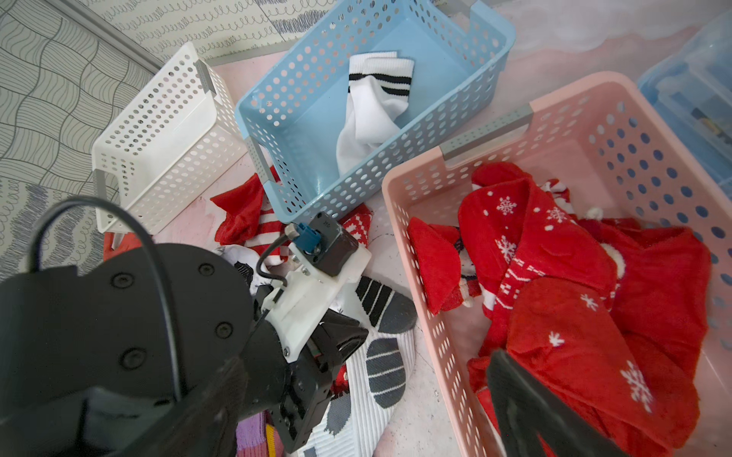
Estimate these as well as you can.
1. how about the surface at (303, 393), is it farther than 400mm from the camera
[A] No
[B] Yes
[A] No
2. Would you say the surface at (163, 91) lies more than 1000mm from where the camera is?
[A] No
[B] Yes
[A] No
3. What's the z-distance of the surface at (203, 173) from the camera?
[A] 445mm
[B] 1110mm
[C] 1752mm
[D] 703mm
[A] 445mm
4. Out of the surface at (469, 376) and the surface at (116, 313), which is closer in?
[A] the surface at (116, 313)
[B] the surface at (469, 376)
[A] the surface at (116, 313)
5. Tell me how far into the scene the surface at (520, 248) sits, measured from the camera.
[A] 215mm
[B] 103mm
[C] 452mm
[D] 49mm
[A] 215mm
